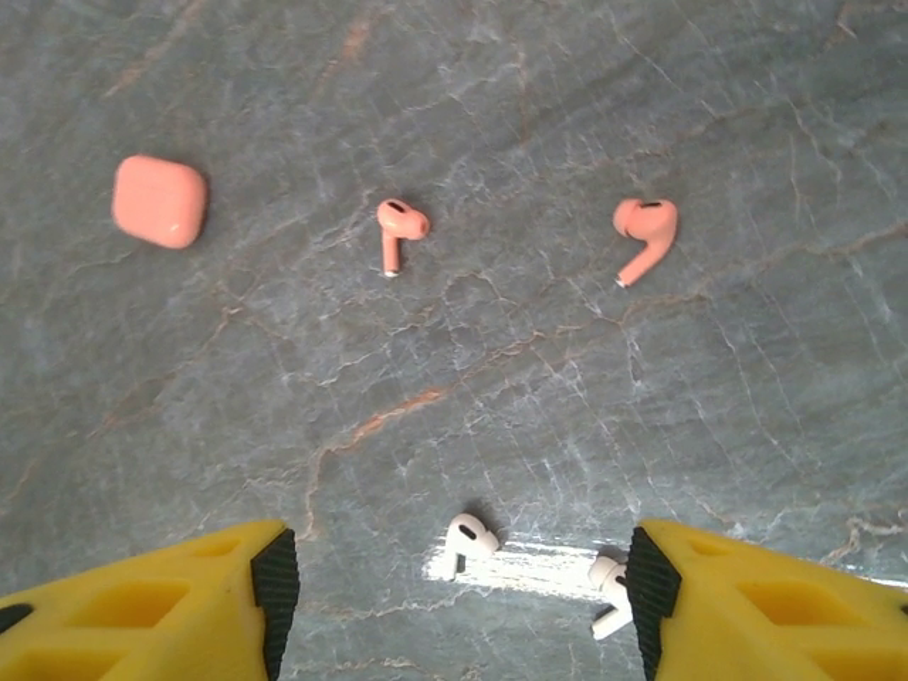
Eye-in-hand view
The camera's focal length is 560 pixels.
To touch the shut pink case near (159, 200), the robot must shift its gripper 158 millimeters to the left, 10 millimeters up and 223 millimeters forward.
